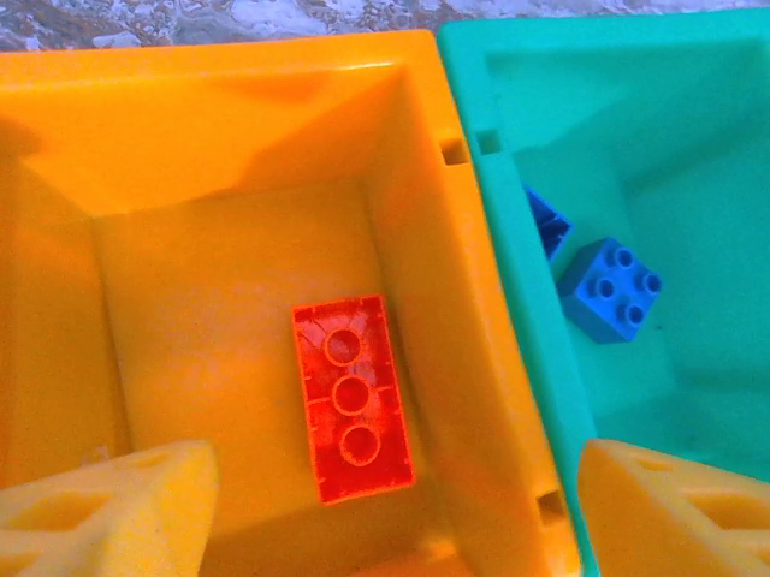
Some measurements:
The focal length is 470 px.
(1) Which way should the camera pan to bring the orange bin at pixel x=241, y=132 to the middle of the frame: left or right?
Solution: Left.
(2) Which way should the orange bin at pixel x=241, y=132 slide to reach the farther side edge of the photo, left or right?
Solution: Right.
